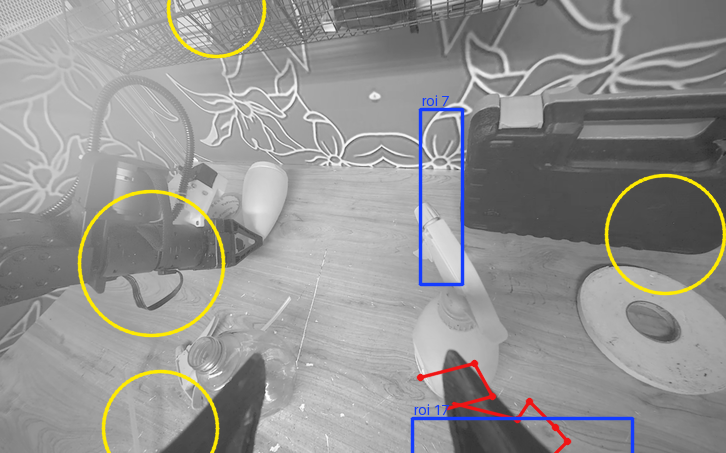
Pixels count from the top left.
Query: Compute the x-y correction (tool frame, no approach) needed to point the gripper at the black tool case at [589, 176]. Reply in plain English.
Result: For the TCP to aim directly at the black tool case at [589, 176], the required in-plane correction is 22.8 cm right and 1.4 cm up.
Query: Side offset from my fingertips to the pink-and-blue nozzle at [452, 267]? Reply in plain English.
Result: Measured sideways from the fingers, the position of the pink-and-blue nozzle at [452, 267] is 6.1 cm right.
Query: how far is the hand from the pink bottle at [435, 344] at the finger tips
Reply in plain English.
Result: The pink bottle at [435, 344] sits 14.8 cm from the gripper's fingertips.
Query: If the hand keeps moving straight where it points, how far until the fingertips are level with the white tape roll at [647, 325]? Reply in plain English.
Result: In the pointing direction, the distance still to close between the jaws and the white tape roll at [647, 325] is 13.8 cm.
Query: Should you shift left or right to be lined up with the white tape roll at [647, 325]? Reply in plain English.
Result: With the gripper as reference, the white tape roll at [647, 325] sits to the right.
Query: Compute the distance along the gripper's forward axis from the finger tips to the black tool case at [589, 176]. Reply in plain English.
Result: Projected onto the approach axis, the distance from the fingertips to the black tool case at [589, 176] comes to 18.0 cm.
